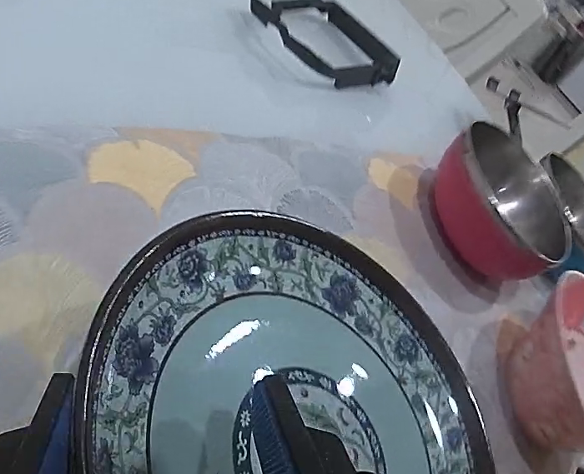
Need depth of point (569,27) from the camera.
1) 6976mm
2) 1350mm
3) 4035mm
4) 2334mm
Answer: 3)
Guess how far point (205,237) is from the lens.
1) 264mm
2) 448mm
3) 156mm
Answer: 3)
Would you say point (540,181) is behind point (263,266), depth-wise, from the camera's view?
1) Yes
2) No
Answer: 1)
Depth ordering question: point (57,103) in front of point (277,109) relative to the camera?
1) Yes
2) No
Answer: 1)
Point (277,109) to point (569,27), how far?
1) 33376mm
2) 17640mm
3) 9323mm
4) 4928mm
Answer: 4)
